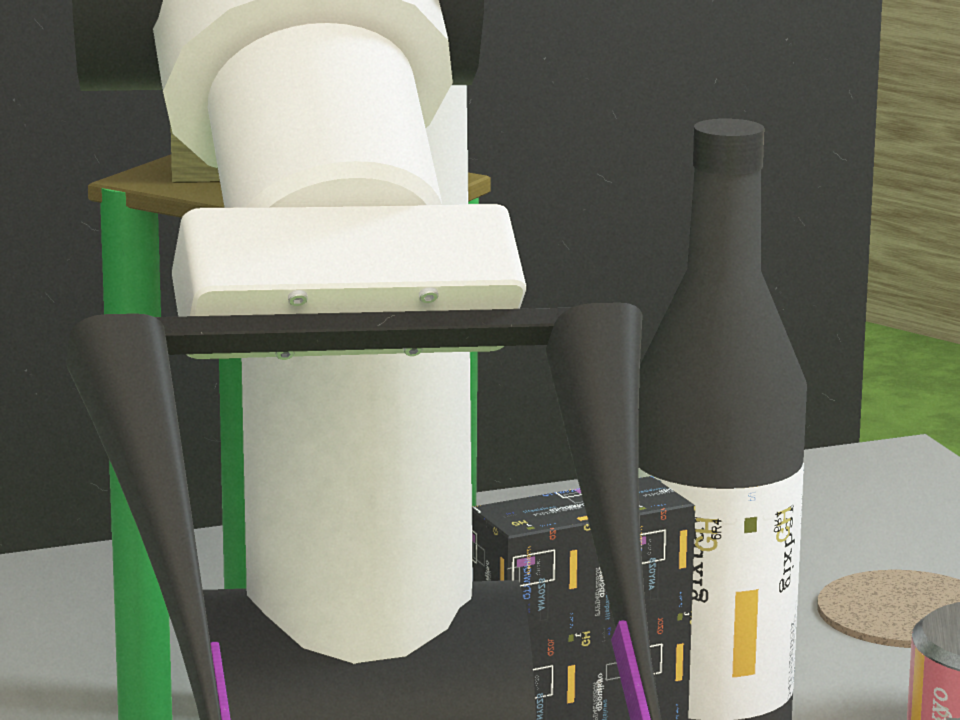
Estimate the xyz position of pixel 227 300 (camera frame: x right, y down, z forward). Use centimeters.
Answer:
(-6.3, -1.5, 74.8)

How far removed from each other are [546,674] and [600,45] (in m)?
0.628

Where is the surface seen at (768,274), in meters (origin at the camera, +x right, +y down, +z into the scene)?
(0.178, -0.053, 1.838)

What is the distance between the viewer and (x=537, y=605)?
119.5cm

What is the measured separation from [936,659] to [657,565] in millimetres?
122

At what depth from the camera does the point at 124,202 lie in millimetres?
1257

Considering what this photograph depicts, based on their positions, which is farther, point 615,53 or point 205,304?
point 615,53

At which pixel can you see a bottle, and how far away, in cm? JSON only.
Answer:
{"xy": [731, 437], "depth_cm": 127.9}

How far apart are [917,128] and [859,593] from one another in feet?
10.587

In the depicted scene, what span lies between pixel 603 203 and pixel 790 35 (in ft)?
0.499

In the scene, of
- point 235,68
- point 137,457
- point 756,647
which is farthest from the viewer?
point 756,647

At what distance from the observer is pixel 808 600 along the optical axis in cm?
155.1

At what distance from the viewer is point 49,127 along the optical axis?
1.647 meters

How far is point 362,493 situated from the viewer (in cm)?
100.1

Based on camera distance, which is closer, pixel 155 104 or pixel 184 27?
pixel 184 27

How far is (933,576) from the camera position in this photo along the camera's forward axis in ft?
5.157

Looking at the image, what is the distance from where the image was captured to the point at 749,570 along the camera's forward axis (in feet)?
4.269

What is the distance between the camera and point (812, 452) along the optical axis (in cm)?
175.9
